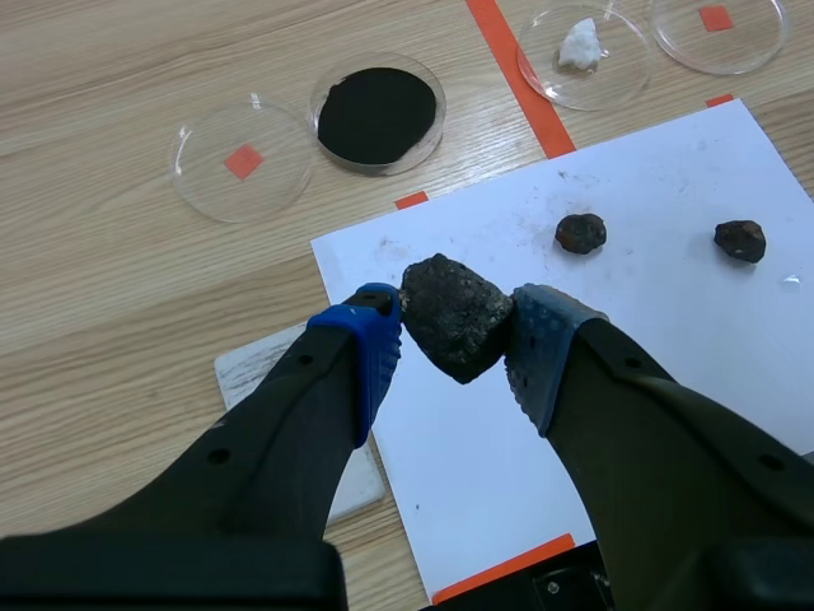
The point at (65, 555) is 22.1 cm above the table.
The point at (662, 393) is 18.5 cm above the table.
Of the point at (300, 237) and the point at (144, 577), the point at (144, 577) is higher.
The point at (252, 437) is 19.2 cm above the table.
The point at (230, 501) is 20.2 cm above the table.
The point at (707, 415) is 19.0 cm above the table.
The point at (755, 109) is 0.0 cm above the table.
